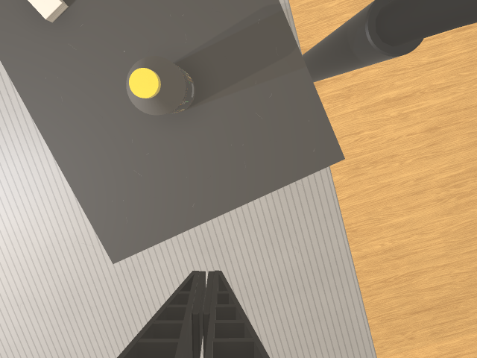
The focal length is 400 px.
Fingertips to the bottle: how far?
1) 64.3cm 2) 31.5cm

2

How much should the end effector move right or left, up or down, and forward or back to get to the surface at (165, 77)?
1) left by 6.3cm; up by 9.7cm; forward by 30.1cm 2) right by 6.3cm; up by 9.7cm; forward by 30.1cm 3) left by 6.3cm; down by 9.7cm; forward by 30.1cm 4) right by 6.3cm; down by 9.7cm; forward by 30.1cm

1

